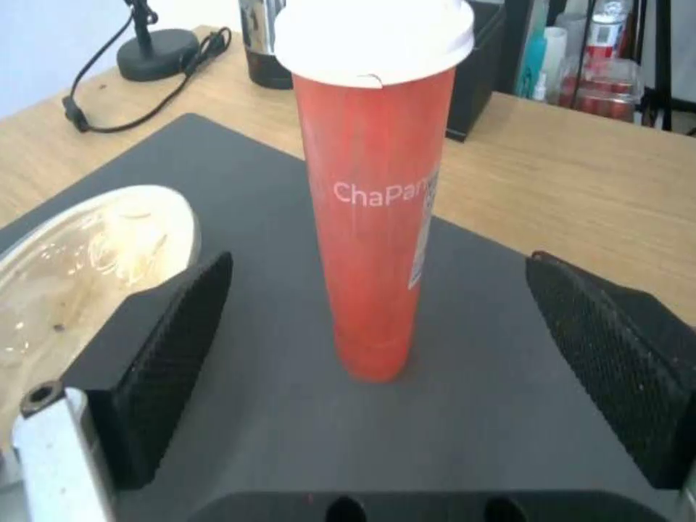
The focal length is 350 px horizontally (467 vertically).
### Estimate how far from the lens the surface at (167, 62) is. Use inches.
Approx. 24.8 in

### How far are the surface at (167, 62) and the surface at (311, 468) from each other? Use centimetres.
Approx. 62.5 cm

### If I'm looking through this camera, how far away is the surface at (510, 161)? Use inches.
Approx. 16.5 in

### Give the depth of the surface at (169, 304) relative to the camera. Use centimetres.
Approx. 9.0 cm

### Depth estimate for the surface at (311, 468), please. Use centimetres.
Approx. 22.0 cm

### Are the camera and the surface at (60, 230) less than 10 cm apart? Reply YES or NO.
NO

